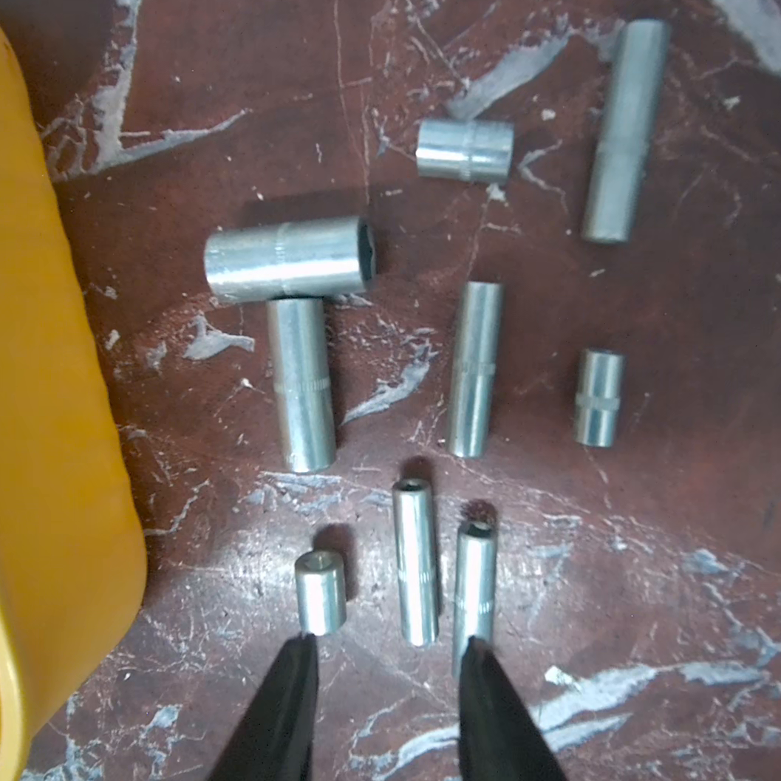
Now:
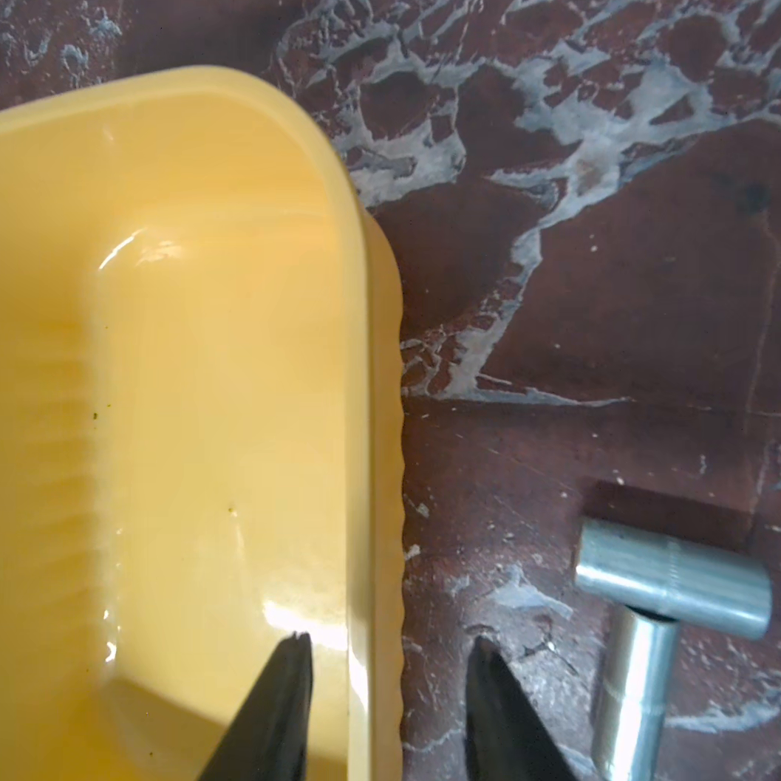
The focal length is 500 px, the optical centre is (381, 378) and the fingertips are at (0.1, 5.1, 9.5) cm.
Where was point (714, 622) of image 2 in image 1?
[331, 284]
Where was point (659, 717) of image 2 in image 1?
[319, 394]
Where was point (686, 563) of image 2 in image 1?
[290, 234]
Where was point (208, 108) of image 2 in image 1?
out of view
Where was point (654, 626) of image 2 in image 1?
[287, 308]
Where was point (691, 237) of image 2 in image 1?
out of view
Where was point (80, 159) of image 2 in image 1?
out of view
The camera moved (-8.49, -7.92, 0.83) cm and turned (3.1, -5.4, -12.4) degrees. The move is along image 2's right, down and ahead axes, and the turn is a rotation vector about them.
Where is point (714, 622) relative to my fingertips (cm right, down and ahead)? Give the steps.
Match in image 1: (331, 284)
Lens distortion: small
Without the rotation = (331, 284) rotated by (-3.1, 5.4, 12.4) degrees = (396, 308)
Shift in x = 396 - 714 = -318 px
Pixels from centre = 396 - 381 = 15 px
Depth = (focal length * move right - pixels from centre * move ahead) / shift = (500 * (-8.49) - 15 * 0.83) / (-318) = (-4245 - 12.45) / (-318) = -4257.45 / (-318) = 13.4 cm
Right of the camera ~ 9.0 cm
Down from the camera ~ 6.1 cm
From the fingertips = (right, down, depth) - fingertips = (9.0, 6.1, 13.4) - (0.1, 5.1, 9.5) = (8.9, 1.0, 3.9) cm
Between the fingers? no
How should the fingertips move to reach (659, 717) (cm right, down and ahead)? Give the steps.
Match in image 1: (319, 394)
Lens distortion: small
Without the rotation = (319, 394) rotated by (-3.1, 5.4, 12.4) degrees = (361, 412)
Shift in y = 412 - 717 = -305 px
Pixels from centre = 412 - 378 = 34 px
Depth = (focal length * move down - pixels from centre * move ahead) / shift = (500 * (-7.92) - 34 * 0.83) / (-305) = (-3960 - 28.22) / (-305) = -3988.22 / (-305) = 13.1 cm
Right of the camera ~ 7.3 cm
Down from the camera ~ 8.3 cm
From the fingertips = (right, down, depth) - fingertips = (7.3, 8.3, 13.1) - (0.1, 5.1, 9.5) = (7.2, 3.2, 3.6) cm
Between the fingers? no
